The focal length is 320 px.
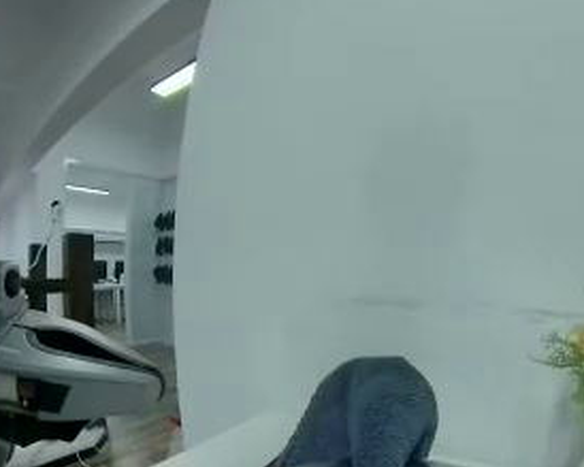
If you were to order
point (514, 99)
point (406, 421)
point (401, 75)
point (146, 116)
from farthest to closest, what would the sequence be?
point (146, 116) → point (401, 75) → point (514, 99) → point (406, 421)

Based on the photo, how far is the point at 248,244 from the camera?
0.802m

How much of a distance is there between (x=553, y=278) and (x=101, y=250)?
17.329 ft

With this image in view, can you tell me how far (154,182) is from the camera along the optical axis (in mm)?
4338

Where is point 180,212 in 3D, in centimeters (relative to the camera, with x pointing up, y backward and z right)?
(6.8, -100.4, -33.4)

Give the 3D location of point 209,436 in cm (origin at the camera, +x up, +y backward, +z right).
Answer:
(-56.3, -83.5, -26.6)

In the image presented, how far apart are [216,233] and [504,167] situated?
0.691m

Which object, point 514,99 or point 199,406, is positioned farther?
point 199,406

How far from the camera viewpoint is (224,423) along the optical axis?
2.618 ft

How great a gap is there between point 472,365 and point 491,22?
652mm

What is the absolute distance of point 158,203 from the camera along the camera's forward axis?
4.421 m

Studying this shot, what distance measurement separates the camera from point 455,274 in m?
0.491

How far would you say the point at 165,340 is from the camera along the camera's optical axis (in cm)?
425.8

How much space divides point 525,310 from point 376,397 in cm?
45.5

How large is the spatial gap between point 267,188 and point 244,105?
10.54 inches

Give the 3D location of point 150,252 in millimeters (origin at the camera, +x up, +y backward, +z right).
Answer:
(-205, -4381, -1887)

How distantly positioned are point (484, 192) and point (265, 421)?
2.084 feet

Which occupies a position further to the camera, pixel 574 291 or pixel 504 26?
pixel 504 26

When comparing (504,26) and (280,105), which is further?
(280,105)

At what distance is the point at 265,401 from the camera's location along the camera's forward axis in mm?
715

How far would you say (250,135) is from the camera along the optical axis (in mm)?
852

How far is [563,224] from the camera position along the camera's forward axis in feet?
1.290

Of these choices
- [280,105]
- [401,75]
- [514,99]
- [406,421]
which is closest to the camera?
[406,421]
